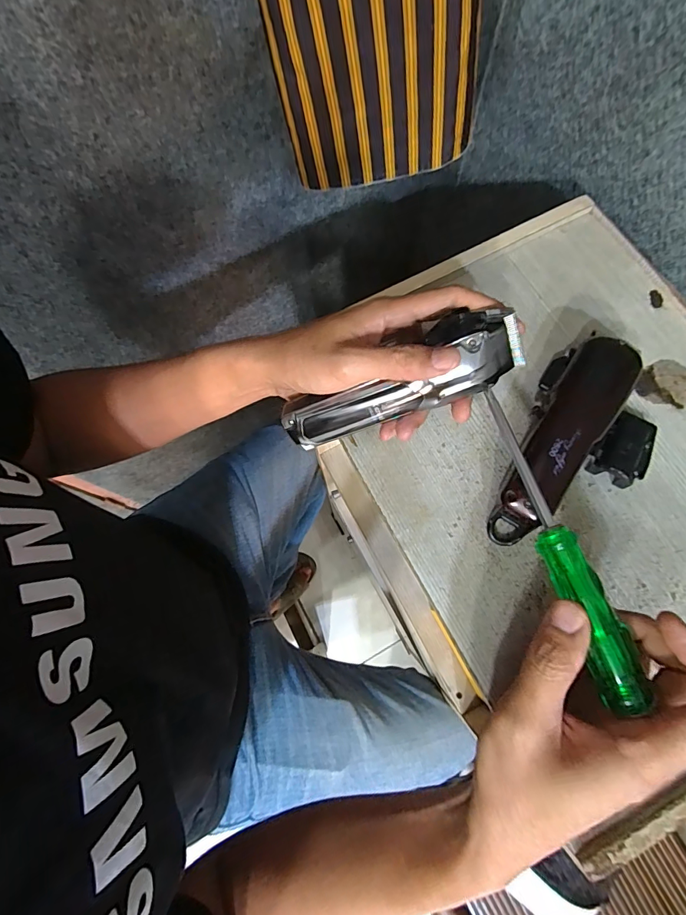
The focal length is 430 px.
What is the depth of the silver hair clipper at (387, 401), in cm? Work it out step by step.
Edge pixels: (280, 420), (520, 337)
Physical size ≈ 17.5 cm
Apparent size = √((520 − 280)² + (420 − 337)²) = 254 px
Depth = focal length × physical size ÷ apparent size = 430 × 17.5 ÷ 254 = 29.6 cm
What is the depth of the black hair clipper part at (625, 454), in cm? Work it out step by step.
Edge pixels: (646, 420), (613, 485)
Physical size ≈ 5.3 cm
Apparent size = √((646 − 613)² + (485 − 420)²) = 73 px
Depth = focal length × physical size ÷ apparent size = 430 × 5.3 ÷ 73 = 31.2 cm
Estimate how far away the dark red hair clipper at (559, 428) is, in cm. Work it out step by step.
Edge pixels: (593, 336), (513, 545)
Physical size ≈ 15.8 cm
Apparent size = √((593 − 513)² + (545 − 336)²) = 224 px
Depth = focal length × physical size ÷ apparent size = 430 × 15.8 ÷ 224 = 30.3 cm
